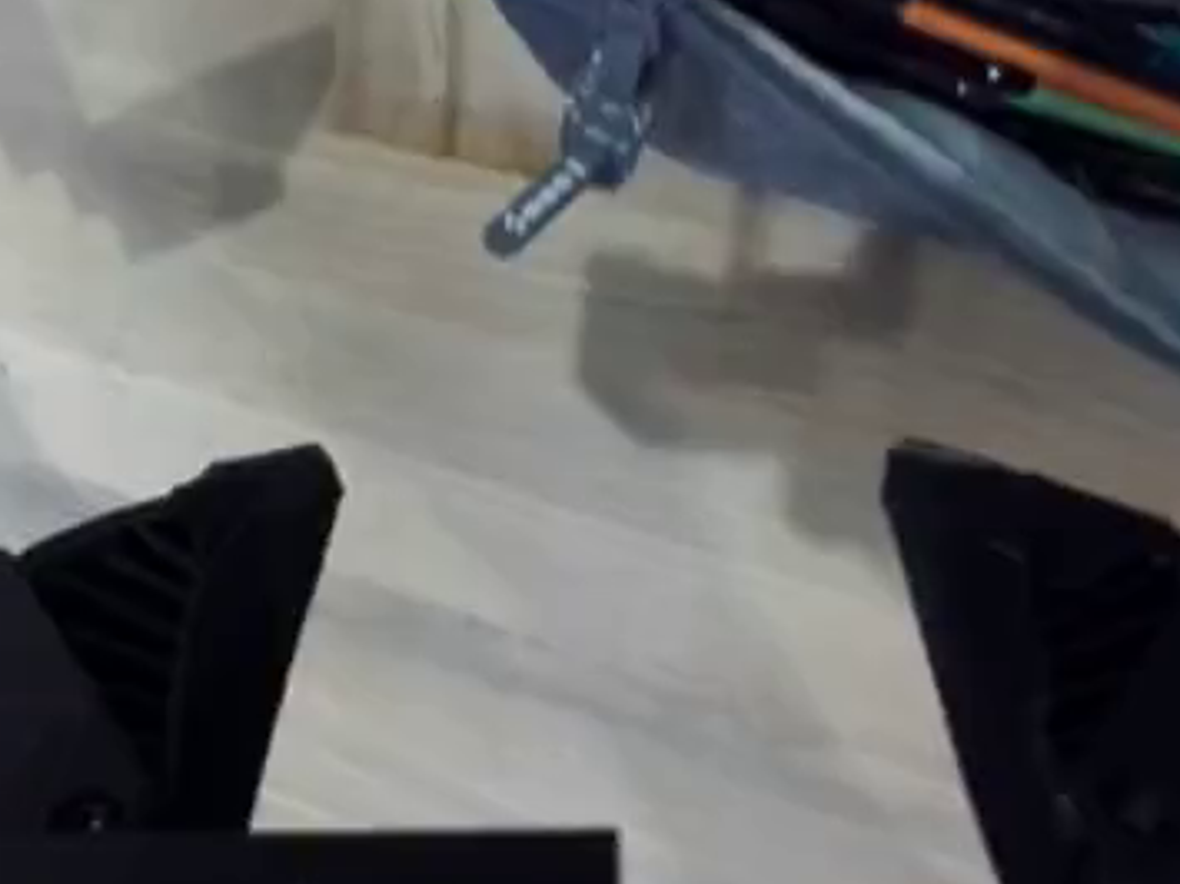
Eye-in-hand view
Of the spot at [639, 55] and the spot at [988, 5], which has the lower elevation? spot at [988, 5]
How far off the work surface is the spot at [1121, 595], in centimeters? 20.3
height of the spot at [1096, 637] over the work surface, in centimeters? 20.8
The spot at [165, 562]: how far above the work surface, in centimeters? 22.1
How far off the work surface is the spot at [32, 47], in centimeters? 0.0
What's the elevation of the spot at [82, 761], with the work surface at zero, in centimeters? 25.1
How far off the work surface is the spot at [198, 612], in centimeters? 22.6
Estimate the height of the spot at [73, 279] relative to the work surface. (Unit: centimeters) 0.0
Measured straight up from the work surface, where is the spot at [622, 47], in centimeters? 9.2
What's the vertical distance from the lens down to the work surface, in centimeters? 31.4
